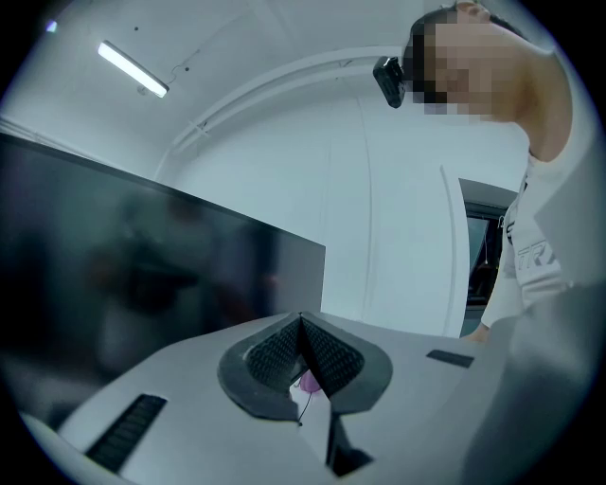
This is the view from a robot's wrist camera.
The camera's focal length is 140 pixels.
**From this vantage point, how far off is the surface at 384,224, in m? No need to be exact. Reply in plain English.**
The surface at 384,224 appears at a camera distance of 0.82 m.

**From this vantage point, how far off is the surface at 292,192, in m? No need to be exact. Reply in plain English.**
The surface at 292,192 appears at a camera distance of 1.12 m.

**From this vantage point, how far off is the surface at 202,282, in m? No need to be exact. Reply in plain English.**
The surface at 202,282 appears at a camera distance of 0.14 m.

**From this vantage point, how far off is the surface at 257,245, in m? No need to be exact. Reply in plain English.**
The surface at 257,245 appears at a camera distance of 0.21 m.

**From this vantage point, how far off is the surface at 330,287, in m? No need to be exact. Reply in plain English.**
The surface at 330,287 appears at a camera distance of 0.89 m.

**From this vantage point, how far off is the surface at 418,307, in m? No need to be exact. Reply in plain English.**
The surface at 418,307 appears at a camera distance of 0.66 m.

